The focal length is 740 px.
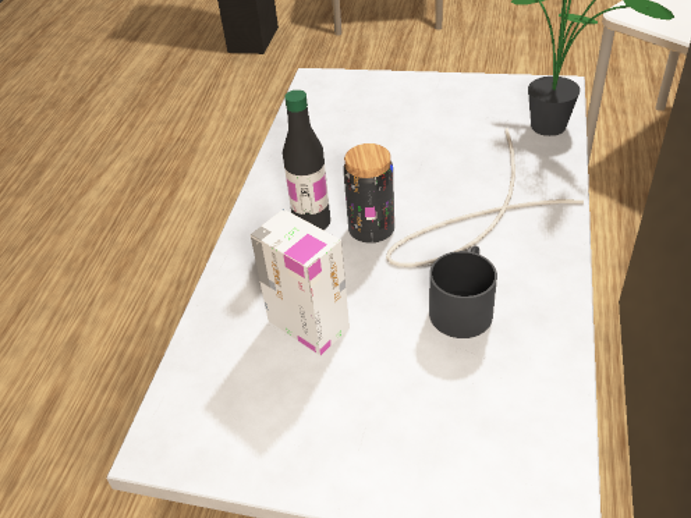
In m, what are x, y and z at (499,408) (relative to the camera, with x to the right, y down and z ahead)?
(0.183, 0.179, 0.907)

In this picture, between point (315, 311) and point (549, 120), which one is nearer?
point (315, 311)

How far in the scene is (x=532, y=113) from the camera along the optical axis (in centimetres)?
126.9

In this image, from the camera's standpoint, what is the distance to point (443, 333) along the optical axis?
992 mm

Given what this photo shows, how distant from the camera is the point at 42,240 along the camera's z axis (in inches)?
83.05

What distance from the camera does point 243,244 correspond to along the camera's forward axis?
114.2 cm

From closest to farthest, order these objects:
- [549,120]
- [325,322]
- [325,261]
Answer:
1. [325,261]
2. [325,322]
3. [549,120]

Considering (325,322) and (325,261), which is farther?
(325,322)

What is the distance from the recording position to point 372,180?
1.036 metres

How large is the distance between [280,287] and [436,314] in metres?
0.207

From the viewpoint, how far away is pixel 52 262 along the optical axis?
6.688 feet

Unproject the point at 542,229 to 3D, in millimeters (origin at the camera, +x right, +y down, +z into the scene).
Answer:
(290, -45, 1123)

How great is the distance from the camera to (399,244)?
1.112 meters

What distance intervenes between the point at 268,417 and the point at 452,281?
1.021 feet

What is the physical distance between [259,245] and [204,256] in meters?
1.139

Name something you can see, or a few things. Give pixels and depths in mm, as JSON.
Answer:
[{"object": "box", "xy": [303, 280], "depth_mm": 888}, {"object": "mug", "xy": [461, 281], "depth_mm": 1027}, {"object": "bottle", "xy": [304, 165], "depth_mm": 1055}]

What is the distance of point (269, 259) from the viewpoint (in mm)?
915

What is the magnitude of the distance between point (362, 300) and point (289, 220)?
0.186 metres
